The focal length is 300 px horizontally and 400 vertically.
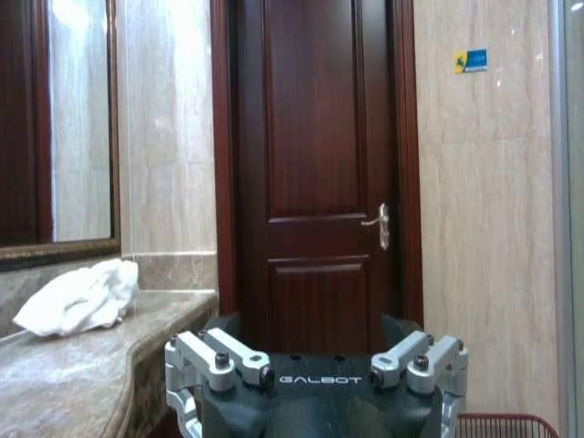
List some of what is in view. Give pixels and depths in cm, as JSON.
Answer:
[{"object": "towel", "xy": [78, 296], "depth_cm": 79.9}]

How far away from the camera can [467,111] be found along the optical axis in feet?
3.874

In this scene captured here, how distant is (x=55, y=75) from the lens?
128.5 centimetres

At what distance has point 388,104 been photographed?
1.292 m

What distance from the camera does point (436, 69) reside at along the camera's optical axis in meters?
1.194

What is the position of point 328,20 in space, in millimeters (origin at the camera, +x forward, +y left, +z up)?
(1326, -150, 674)

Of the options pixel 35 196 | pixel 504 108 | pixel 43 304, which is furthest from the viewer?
pixel 35 196

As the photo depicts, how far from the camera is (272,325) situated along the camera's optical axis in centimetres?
132.2

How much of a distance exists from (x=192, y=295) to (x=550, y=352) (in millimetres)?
1391

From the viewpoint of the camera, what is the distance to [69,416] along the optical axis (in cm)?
44.3

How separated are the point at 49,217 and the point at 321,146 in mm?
1192

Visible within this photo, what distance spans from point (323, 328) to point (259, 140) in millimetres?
686

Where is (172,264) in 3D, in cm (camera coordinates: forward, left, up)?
(123.6, 51.0, -13.3)

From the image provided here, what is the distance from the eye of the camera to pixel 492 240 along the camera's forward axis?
116.3 centimetres

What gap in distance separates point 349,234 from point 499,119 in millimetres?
681

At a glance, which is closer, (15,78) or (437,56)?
(437,56)

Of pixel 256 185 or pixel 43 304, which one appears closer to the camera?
pixel 43 304

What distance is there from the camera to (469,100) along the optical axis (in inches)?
46.51
